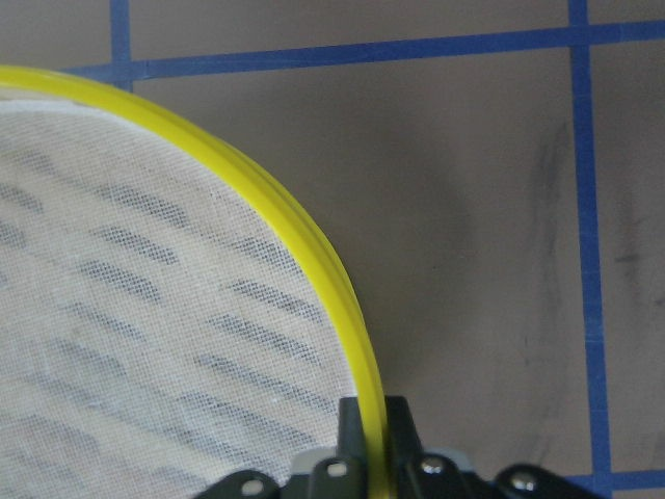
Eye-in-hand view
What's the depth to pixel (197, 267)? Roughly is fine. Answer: That's 17 centimetres.
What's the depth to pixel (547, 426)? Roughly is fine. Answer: That's 25 centimetres.
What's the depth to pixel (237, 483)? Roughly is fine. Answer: That's 10 centimetres.
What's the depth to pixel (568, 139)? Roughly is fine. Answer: That's 25 centimetres.
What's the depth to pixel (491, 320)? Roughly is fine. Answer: That's 25 centimetres.
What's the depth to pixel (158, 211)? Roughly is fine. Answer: That's 17 centimetres.
